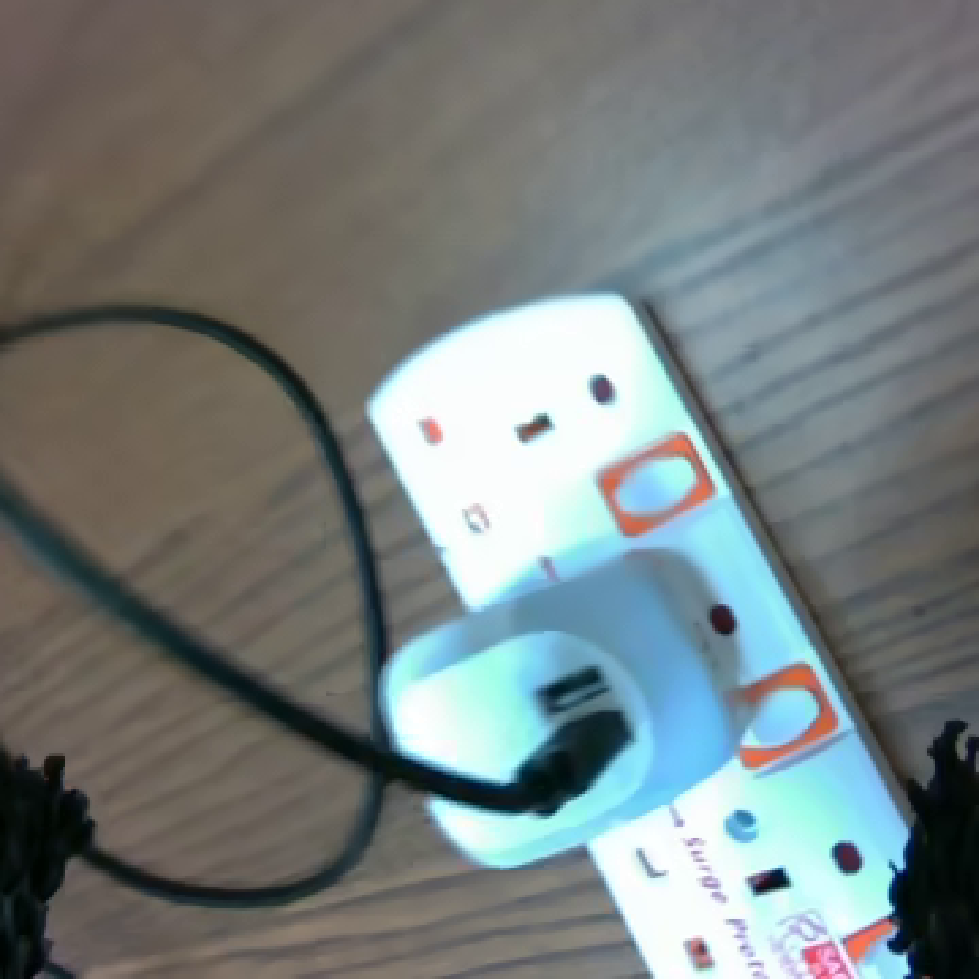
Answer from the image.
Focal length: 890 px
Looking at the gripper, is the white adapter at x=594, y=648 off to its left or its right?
Right
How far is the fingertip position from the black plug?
52 millimeters
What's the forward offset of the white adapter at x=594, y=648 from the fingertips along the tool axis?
61 millimeters
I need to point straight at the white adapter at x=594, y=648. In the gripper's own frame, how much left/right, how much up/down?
Right by 18 millimeters / down by 22 millimeters
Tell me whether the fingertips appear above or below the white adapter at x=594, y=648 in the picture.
Below
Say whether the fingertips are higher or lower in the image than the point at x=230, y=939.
Higher
